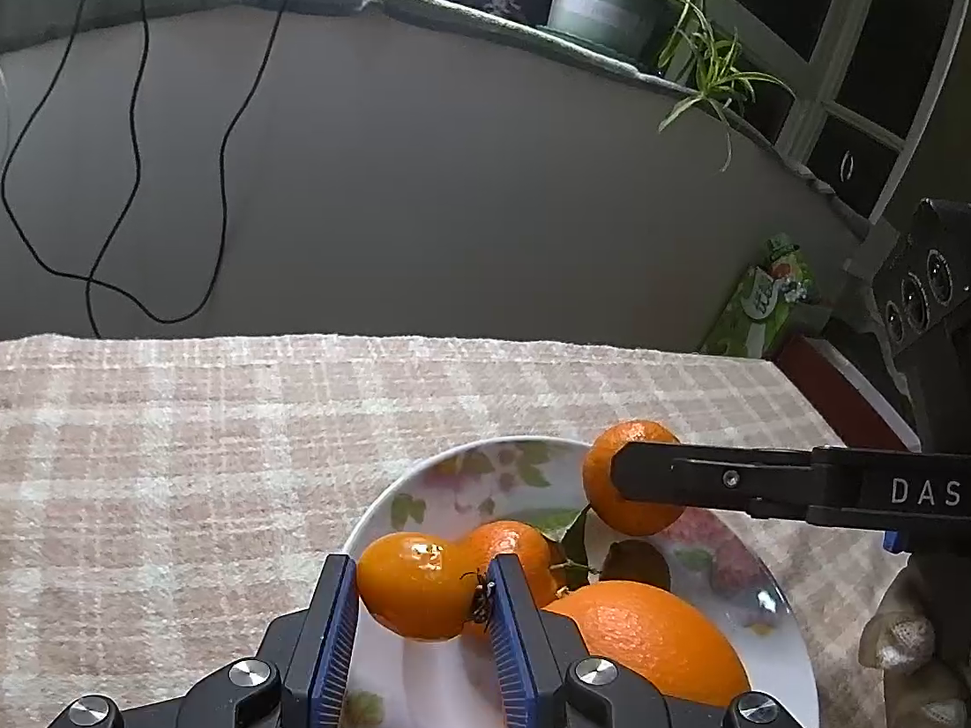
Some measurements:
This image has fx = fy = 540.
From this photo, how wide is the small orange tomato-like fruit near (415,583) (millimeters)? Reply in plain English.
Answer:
About 26 mm, judging by the image.
